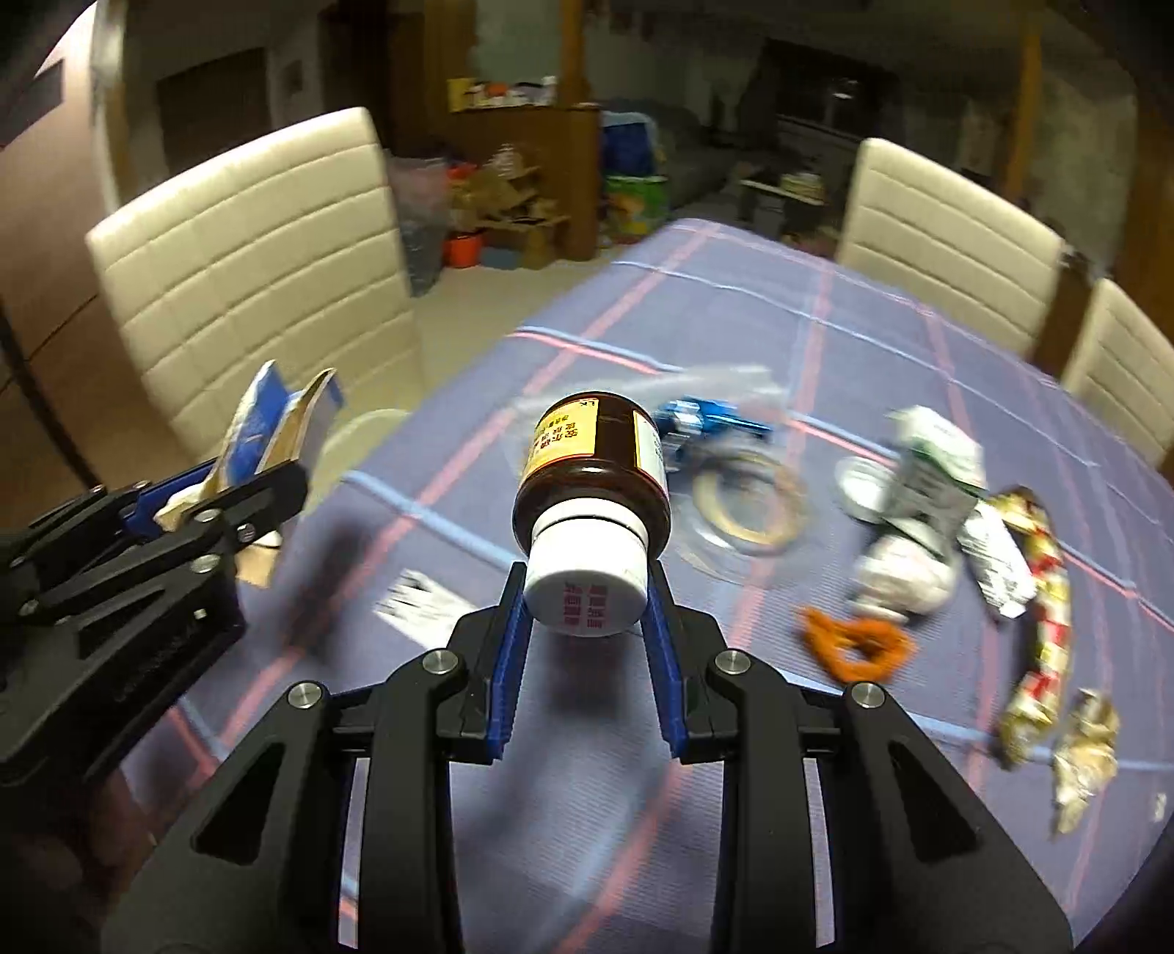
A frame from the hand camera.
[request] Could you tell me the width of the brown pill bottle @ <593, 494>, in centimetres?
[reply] 4.1 cm
